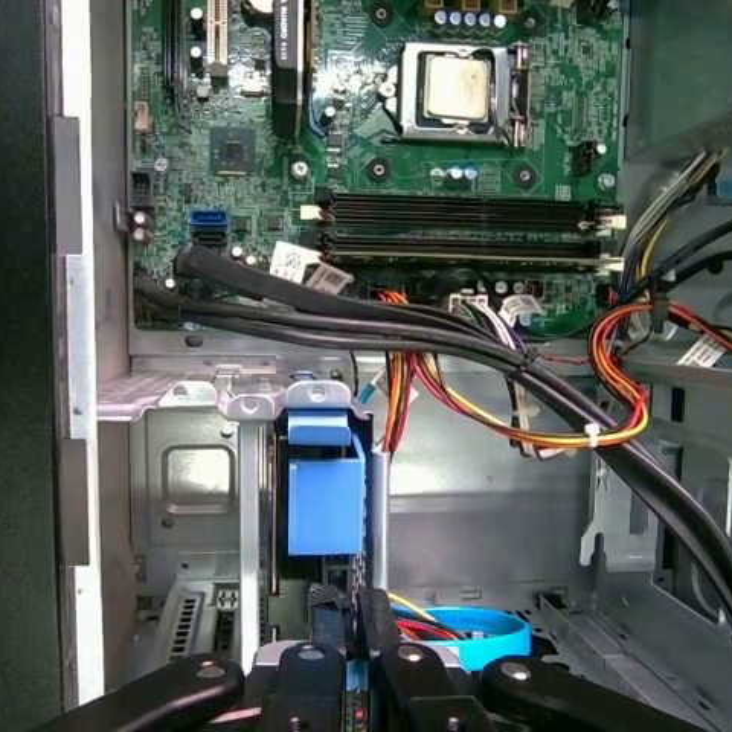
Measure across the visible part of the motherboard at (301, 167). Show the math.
True span ≈ 24.5 cm
Opposite edges: (130, 167), (616, 167)
Span in pixels = 616 - 130 = 486 px
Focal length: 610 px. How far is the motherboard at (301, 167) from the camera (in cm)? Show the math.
Depth = focal length * true span / span in pixels = 610 * 24.5 / 486 = 30.8 cm
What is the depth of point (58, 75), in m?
0.140
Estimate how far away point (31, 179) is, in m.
0.135
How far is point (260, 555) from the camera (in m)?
0.168
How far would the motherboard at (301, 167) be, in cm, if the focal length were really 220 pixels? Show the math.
Depth = focal length * true span / span in pixels = 220 * 24.5 / 486 = 11.1 cm
